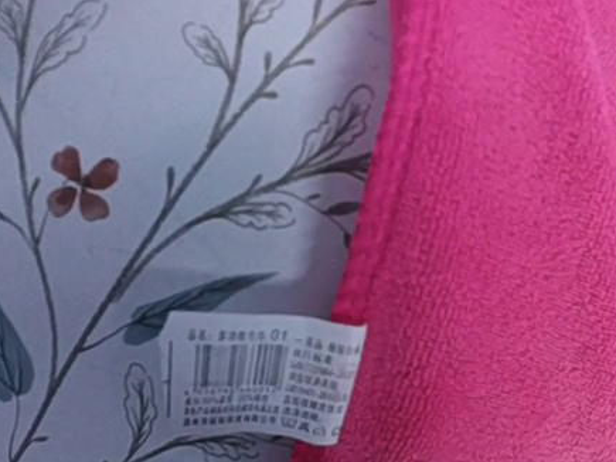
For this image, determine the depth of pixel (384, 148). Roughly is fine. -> 8 centimeters
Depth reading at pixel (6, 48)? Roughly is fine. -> 7 centimeters
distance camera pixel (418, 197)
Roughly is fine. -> 8 centimeters
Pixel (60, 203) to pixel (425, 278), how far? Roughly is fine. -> 7 centimeters
